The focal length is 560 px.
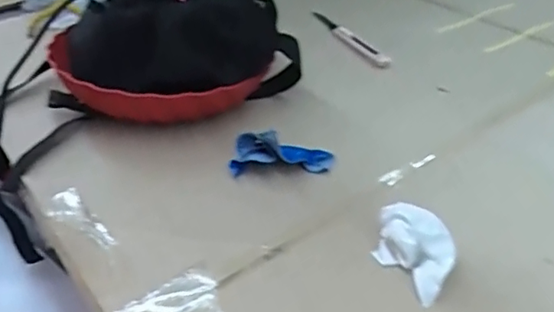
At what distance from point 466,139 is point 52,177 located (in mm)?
381

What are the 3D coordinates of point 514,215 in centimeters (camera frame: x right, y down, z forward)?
(18.2, 4.5, 42.6)

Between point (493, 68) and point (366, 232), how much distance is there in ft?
1.095

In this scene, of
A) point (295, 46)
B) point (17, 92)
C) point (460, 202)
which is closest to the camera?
point (460, 202)

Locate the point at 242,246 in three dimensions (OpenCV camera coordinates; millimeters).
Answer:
(-26, 69, 423)

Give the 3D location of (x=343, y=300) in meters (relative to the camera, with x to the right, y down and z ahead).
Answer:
(0.046, 0.100, 0.385)

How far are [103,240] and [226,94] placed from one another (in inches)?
7.19

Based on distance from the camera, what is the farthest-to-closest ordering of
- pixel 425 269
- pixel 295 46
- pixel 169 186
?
pixel 295 46, pixel 169 186, pixel 425 269

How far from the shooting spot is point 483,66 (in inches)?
25.72

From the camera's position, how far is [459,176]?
45.9cm

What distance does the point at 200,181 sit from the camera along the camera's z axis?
0.487m

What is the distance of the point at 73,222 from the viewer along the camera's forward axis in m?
0.462

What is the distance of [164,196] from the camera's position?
1.581 feet

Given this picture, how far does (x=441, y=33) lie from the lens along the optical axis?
2.305 feet

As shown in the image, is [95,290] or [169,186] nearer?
[95,290]

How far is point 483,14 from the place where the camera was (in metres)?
0.732

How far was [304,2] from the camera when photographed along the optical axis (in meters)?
0.900

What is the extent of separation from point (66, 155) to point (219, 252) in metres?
0.207

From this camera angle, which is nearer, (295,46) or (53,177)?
(53,177)

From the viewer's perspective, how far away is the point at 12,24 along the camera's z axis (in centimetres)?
79.7

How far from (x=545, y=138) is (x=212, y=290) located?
0.334 metres

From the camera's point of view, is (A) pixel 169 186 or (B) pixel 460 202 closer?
(B) pixel 460 202
